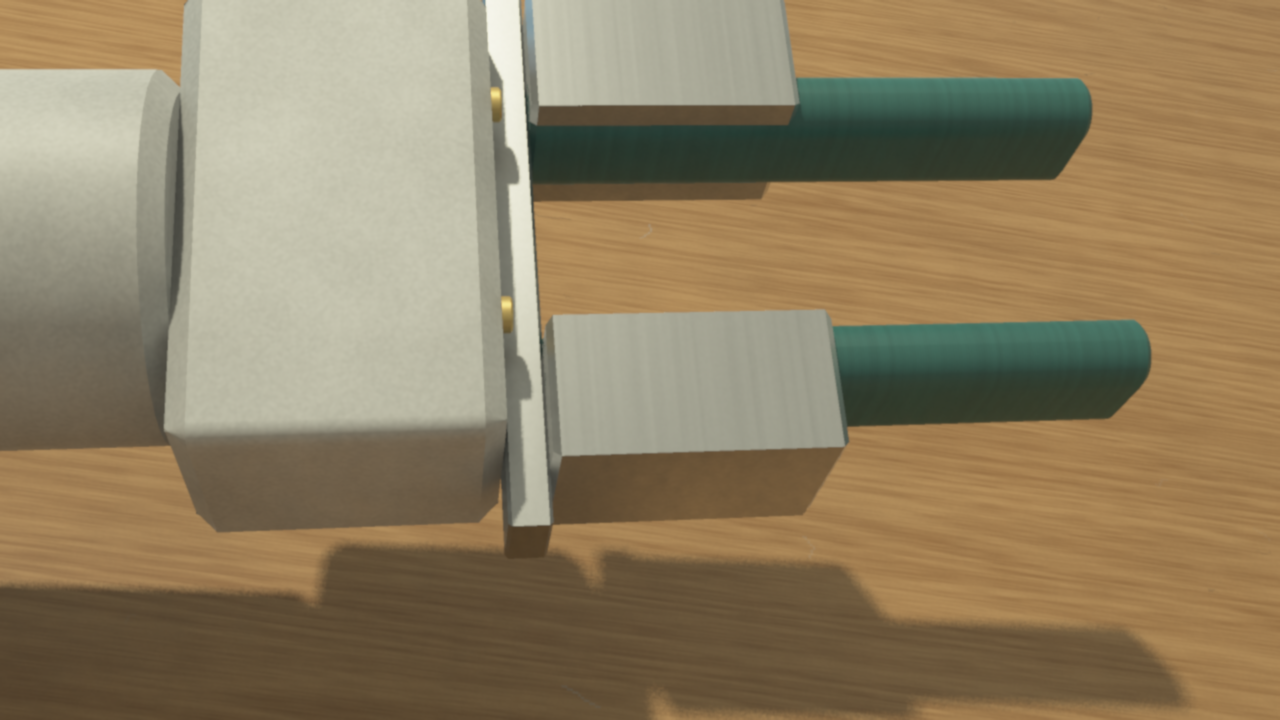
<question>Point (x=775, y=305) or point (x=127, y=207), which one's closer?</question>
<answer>Between point (x=127, y=207) and point (x=775, y=305), the one closer to the camera is point (x=127, y=207).</answer>
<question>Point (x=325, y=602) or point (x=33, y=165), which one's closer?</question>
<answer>Between point (x=33, y=165) and point (x=325, y=602), the one closer to the camera is point (x=33, y=165).</answer>
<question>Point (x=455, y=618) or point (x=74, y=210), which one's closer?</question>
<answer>Between point (x=74, y=210) and point (x=455, y=618), the one closer to the camera is point (x=74, y=210).</answer>
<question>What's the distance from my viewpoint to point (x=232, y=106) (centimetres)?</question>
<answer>From the viewpoint of this photo, point (x=232, y=106) is 22.0 centimetres away.</answer>
